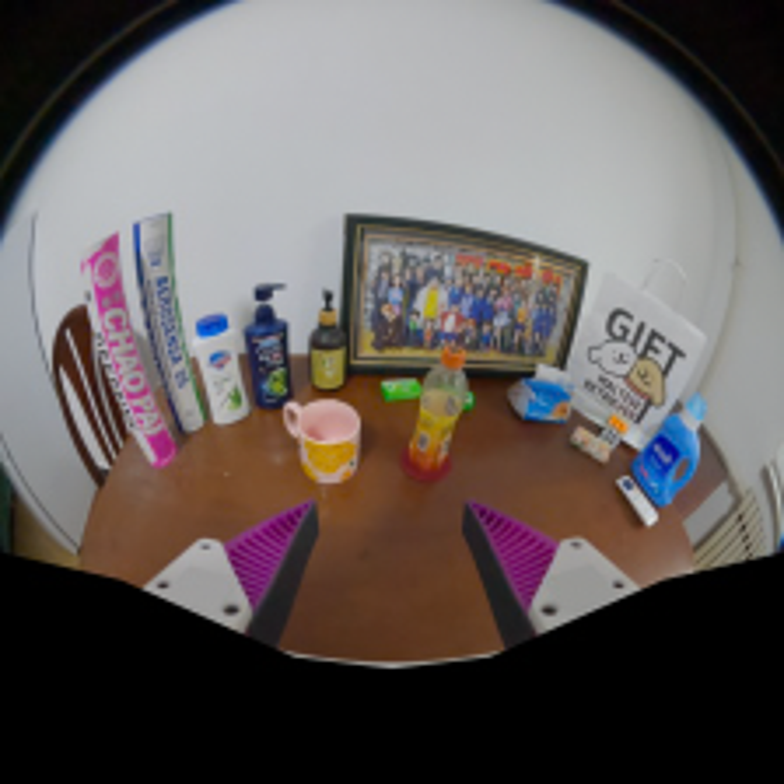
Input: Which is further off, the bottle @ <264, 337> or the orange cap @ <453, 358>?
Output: The bottle
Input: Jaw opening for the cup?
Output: Around 8.3 centimetres
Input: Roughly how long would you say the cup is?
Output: Around 12.4 centimetres
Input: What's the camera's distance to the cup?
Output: Around 49.7 centimetres
